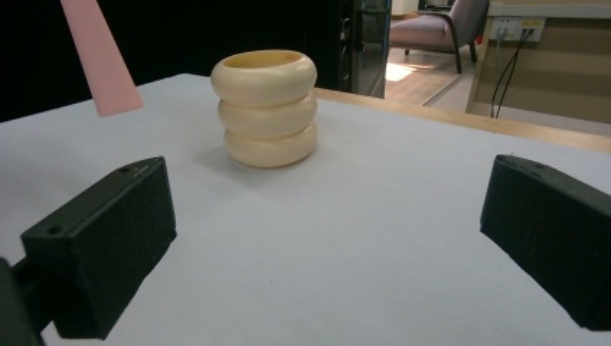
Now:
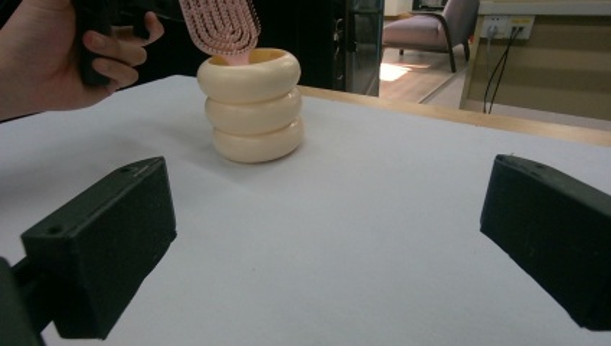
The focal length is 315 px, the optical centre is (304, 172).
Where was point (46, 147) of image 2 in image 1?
[55, 147]
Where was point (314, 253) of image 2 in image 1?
[332, 264]
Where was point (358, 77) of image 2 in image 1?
[363, 76]
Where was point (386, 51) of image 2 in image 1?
[392, 50]
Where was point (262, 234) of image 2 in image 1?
[278, 243]
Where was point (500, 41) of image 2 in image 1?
[510, 43]
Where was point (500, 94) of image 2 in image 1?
[508, 97]
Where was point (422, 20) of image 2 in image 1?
[429, 20]
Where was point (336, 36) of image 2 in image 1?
[343, 36]
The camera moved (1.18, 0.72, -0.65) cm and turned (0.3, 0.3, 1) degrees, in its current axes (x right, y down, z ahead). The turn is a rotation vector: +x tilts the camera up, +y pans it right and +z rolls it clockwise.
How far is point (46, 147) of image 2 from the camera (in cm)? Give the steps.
Match in image 1: (55, 147)
Lens distortion: small
Without the rotation = (55, 147) rotated by (-0.3, -0.3, -1) degrees = (52, 153)
Parallax in x = 52 − 46 = 6 px, too small to triangulate
Depth by eye ≈ 39.5 cm
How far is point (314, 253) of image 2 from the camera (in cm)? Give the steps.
Match in image 1: (332, 264)
Lens distortion: small
Without the rotation = (332, 264) rotated by (-0.3, -0.3, -1) degrees = (332, 265)
Parallax in x = 332 − 314 = 18 px
Pixels from centre = 332 − 304 = 28 px
Depth = (focal length × move right − pixels from centre × move ahead) ÷ parallax = (315 × 1.18 − 28 × (-0.65)) ÷ 18 = (371.7 − (-18.2)) ÷ 18 = 389.9 ÷ 18 = 21.7 cm
